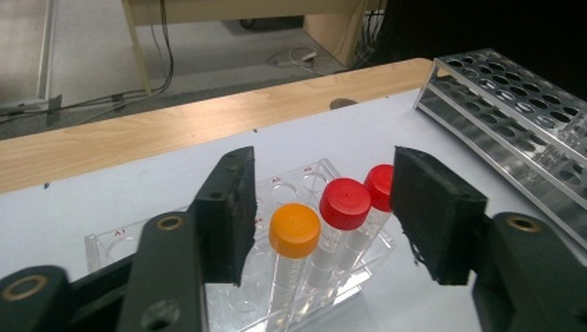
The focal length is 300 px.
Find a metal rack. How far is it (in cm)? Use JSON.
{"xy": [517, 118], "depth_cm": 29.5}
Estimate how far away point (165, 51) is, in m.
1.784
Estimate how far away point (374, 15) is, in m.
1.749
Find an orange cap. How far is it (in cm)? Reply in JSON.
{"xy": [294, 227], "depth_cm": 12.1}
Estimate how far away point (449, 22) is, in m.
1.122
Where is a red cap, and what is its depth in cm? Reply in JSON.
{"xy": [345, 201], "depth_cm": 12.5}
